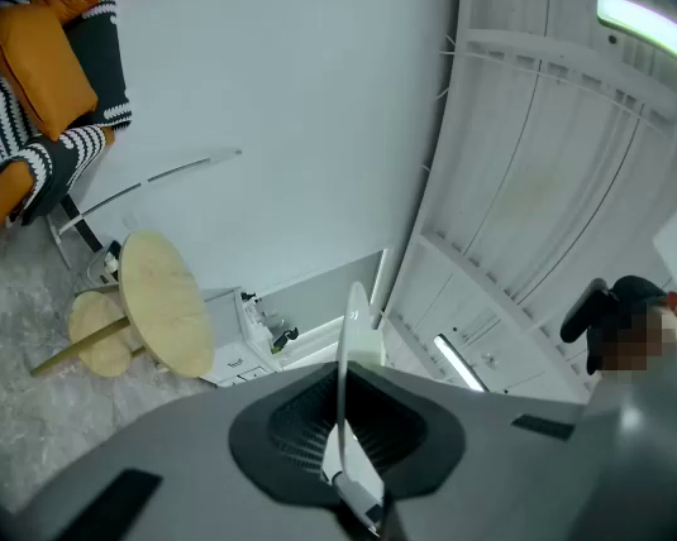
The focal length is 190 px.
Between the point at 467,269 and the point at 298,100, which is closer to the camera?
the point at 298,100

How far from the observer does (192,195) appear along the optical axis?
2.937ft

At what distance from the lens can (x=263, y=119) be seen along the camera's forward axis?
32.70 inches

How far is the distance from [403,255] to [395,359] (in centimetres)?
256.2

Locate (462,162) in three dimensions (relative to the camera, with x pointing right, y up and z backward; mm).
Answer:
(1118, 985, -1401)

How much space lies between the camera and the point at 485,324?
1.716m

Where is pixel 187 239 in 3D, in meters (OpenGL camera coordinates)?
(-0.967, 0.200, -1.034)

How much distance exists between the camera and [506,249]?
52.16 inches

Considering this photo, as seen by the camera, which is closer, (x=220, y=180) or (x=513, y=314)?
(x=220, y=180)

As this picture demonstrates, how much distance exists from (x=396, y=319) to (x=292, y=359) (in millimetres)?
2019

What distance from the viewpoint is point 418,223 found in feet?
6.337

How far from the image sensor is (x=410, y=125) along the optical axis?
4.089ft

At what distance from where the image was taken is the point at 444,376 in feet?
8.322

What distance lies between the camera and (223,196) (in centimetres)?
99.9

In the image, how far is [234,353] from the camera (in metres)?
1.270

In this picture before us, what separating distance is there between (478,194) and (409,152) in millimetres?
721

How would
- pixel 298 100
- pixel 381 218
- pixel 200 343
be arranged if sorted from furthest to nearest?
pixel 381 218, pixel 298 100, pixel 200 343

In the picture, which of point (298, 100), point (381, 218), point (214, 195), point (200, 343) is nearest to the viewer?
point (200, 343)

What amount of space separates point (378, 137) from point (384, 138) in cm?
4.9

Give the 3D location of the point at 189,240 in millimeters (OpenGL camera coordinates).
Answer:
(-964, 193, -1044)

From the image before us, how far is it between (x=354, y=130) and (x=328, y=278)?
158.4 centimetres

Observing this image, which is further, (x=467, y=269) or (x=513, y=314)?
(x=467, y=269)

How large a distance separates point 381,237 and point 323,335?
78.34 inches
